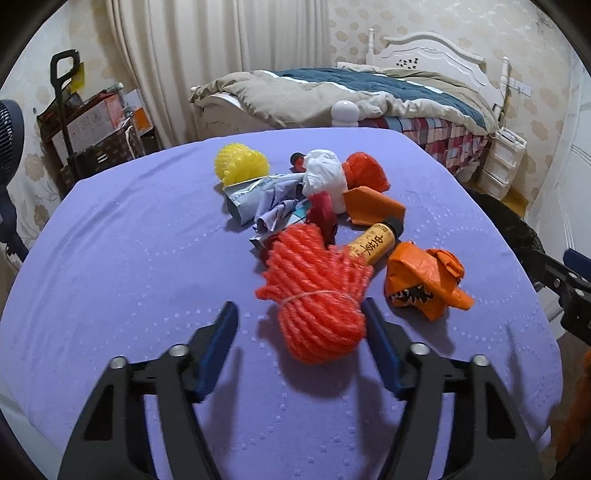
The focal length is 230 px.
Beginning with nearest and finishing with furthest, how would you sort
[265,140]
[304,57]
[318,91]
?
[265,140] < [318,91] < [304,57]

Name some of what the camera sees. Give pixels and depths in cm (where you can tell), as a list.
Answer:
- red crumpled bag (365, 173): 19.6 cm
- white wad (325, 177): 18.0 cm
- crumpled orange wrapper (424, 280): 11.9 cm
- yellow mesh ball (242, 164)
- small bottle (375, 245): 15.3 cm
- dark red scrap (323, 212): 16.2 cm

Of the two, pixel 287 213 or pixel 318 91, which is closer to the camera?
pixel 287 213

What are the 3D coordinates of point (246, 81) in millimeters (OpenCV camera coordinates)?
(-214, -695, 739)

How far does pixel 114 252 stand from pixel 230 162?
16.1 centimetres

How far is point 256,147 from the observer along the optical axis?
0.327m

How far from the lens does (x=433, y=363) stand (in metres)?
0.062

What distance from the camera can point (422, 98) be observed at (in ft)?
1.943

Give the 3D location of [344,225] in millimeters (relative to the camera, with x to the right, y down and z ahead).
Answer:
(41, -21, 199)

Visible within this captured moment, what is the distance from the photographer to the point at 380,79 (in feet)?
3.314

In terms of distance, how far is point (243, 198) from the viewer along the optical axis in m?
0.193

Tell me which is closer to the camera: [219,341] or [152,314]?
[219,341]

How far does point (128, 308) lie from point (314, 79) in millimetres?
976

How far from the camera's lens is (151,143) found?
4.488 ft

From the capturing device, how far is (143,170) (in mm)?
311

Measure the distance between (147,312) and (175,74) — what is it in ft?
6.394

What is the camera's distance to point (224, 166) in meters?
0.225

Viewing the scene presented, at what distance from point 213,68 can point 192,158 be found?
1742 millimetres
